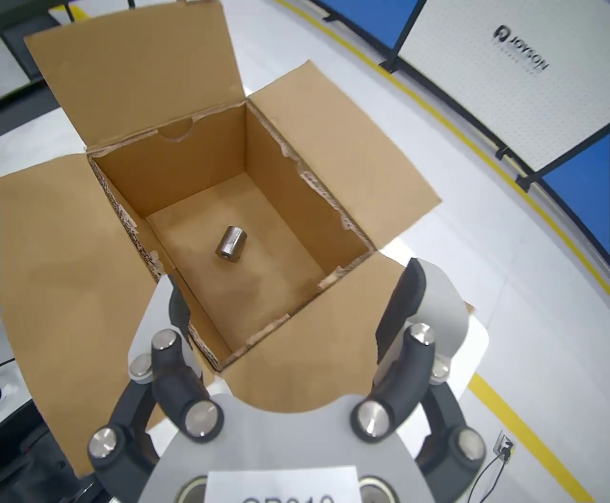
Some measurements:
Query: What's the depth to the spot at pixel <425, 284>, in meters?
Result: 0.083 m
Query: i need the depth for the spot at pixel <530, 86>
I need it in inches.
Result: 54.0 in
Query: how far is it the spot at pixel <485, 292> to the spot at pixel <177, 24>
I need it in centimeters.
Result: 169.4 cm
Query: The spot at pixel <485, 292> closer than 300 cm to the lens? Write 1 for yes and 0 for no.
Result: 1
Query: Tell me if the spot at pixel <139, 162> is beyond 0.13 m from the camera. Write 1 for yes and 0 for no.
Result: 1
